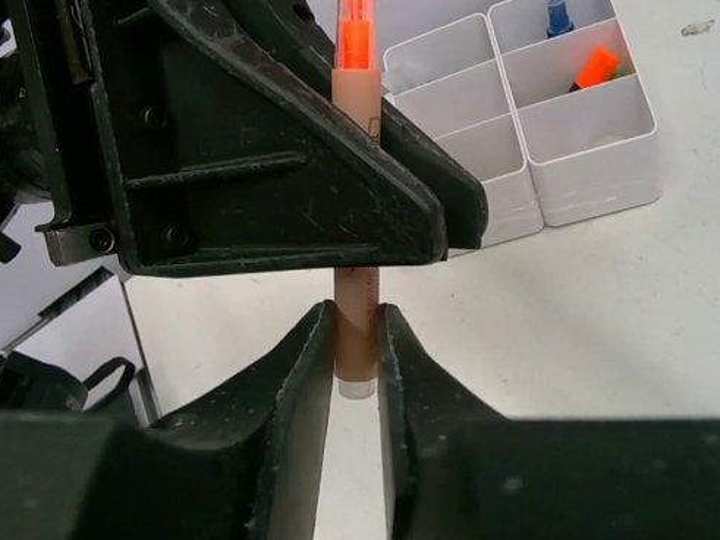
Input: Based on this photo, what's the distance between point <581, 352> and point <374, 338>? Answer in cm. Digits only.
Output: 29.4
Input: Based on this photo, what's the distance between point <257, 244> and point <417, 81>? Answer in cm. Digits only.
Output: 42.4
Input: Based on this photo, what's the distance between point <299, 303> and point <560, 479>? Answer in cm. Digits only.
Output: 52.2
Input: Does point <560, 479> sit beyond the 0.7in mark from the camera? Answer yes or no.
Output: Yes.
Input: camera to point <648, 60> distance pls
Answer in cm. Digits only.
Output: 56.2
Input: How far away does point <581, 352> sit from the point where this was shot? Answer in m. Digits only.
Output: 0.391
